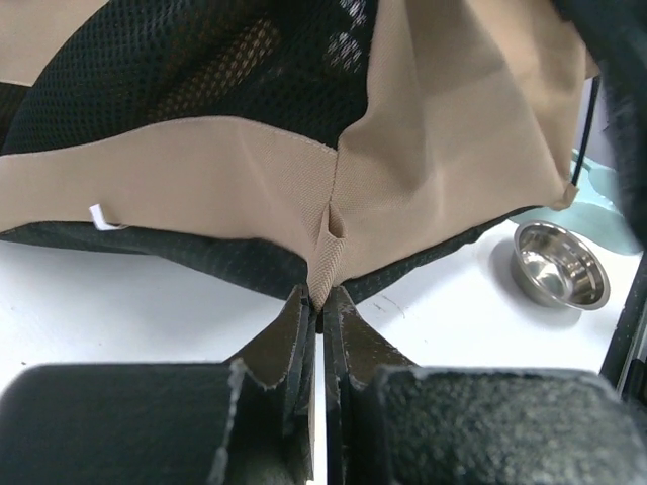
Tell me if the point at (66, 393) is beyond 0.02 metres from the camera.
yes
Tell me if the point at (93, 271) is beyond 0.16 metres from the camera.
yes
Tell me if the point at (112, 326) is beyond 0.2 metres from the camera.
yes
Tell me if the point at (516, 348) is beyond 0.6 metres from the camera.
no
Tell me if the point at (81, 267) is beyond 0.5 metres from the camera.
no
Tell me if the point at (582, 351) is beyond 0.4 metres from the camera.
yes
